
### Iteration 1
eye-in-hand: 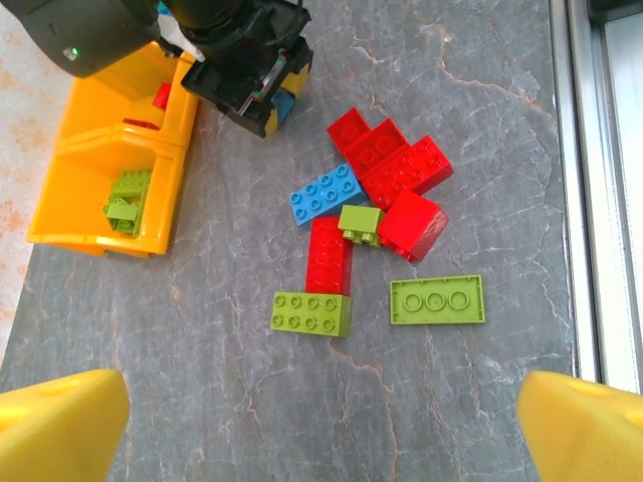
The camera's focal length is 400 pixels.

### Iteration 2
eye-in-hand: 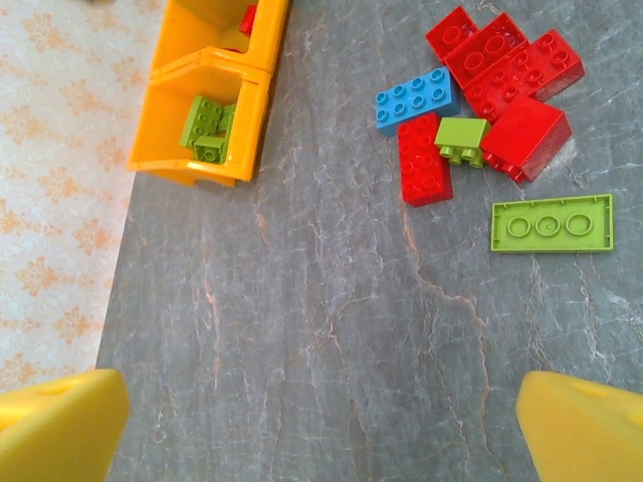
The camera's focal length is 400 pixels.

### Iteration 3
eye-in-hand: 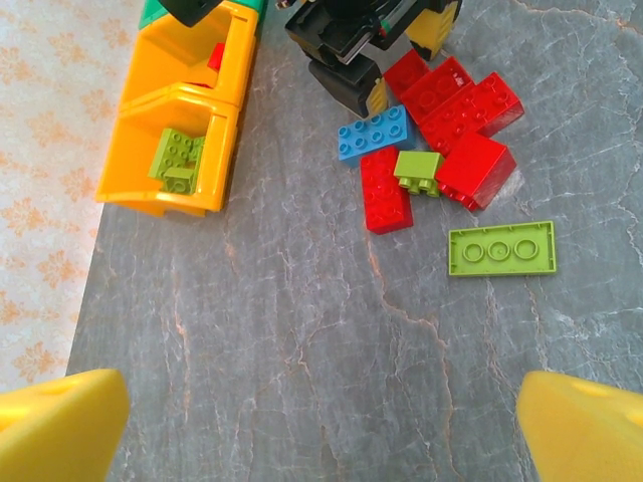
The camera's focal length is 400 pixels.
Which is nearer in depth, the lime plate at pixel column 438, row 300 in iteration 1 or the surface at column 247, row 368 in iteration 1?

The lime plate at pixel column 438, row 300 in iteration 1 sits closer.

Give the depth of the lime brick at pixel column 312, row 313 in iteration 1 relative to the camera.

Around 12.3 inches.

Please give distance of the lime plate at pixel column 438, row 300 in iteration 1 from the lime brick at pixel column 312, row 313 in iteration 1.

Roughly 3.8 inches in a straight line.

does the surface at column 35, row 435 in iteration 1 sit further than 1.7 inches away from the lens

Yes

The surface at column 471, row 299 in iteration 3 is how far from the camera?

I'd say 10.6 inches.

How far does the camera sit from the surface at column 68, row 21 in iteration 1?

Roughly 8.9 inches from the viewpoint.

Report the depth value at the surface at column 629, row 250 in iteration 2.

Somewhere near 8.6 inches.

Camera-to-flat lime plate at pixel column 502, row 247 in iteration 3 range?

Roughly 10.1 inches from the viewpoint.

